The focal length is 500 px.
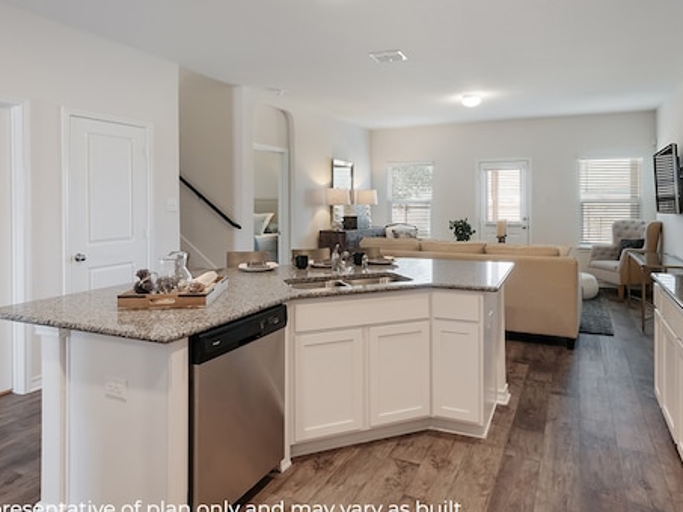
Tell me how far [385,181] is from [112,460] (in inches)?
304

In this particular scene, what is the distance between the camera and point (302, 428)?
2511 mm

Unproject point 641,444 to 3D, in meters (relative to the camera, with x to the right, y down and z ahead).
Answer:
(1.60, 1.01, 2.57)

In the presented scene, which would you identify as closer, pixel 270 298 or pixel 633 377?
pixel 270 298

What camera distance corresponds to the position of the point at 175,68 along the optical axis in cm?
483

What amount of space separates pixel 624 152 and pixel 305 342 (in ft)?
22.8

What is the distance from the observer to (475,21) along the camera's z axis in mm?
3731

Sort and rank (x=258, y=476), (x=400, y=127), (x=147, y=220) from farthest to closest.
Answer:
(x=400, y=127) → (x=147, y=220) → (x=258, y=476)

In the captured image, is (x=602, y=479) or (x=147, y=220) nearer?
(x=602, y=479)

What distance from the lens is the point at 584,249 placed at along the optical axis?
773cm

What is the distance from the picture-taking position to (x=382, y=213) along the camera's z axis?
9.19 metres

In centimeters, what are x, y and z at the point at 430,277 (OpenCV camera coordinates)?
(52, 13, 285)

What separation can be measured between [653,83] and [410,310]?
4831 mm

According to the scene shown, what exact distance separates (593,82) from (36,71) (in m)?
5.36

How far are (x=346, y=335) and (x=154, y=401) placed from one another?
40.5 inches

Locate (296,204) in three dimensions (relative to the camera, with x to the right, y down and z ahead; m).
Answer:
(-0.62, -0.73, 7.00)

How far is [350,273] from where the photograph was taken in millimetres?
3048

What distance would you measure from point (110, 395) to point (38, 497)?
2.76 ft

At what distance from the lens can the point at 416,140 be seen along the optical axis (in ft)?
29.0

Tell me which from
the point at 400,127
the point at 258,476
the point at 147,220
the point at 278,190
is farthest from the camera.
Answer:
the point at 400,127

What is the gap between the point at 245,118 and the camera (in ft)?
19.1

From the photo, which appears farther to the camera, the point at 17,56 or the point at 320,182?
the point at 320,182

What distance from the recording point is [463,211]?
8.58 meters
